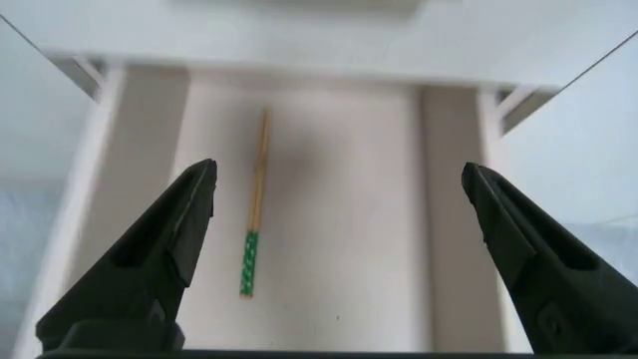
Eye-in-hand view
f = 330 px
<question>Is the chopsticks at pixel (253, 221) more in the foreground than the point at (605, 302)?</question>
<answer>No.</answer>
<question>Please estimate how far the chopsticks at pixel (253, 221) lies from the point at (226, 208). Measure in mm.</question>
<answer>37</answer>
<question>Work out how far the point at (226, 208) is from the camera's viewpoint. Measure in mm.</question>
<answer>391</answer>
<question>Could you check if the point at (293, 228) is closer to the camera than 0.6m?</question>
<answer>Yes.</answer>
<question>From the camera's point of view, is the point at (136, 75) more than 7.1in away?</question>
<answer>Yes.</answer>
